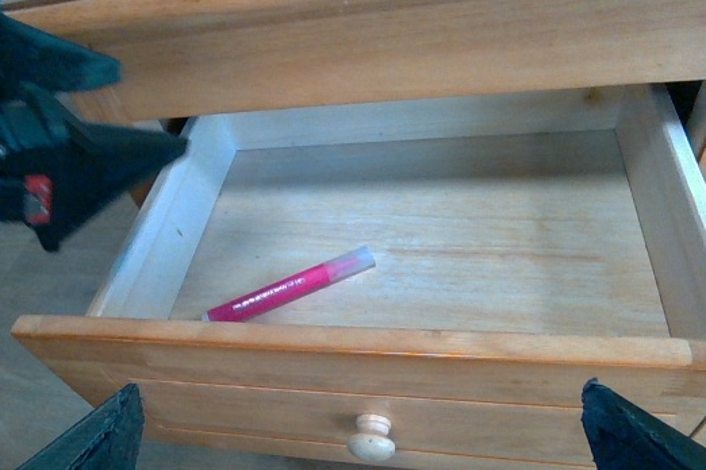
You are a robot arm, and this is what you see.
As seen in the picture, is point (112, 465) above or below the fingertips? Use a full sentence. In the picture, point (112, 465) is below the fingertips.
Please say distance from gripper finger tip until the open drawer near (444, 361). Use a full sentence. The open drawer near (444, 361) sits 137 mm from the gripper's fingertips.
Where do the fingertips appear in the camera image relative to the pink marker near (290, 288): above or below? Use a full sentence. The fingertips appear below the pink marker near (290, 288) in the camera image.
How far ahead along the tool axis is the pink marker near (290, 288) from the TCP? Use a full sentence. Measured along the approach axis, the fingertips are short of the pink marker near (290, 288) by 260 mm.
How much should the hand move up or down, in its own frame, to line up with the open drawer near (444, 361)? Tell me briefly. You'd move 74 mm down.
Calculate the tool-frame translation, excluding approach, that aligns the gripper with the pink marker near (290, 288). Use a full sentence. It's 23 mm left and 133 mm down in the gripper's frame.
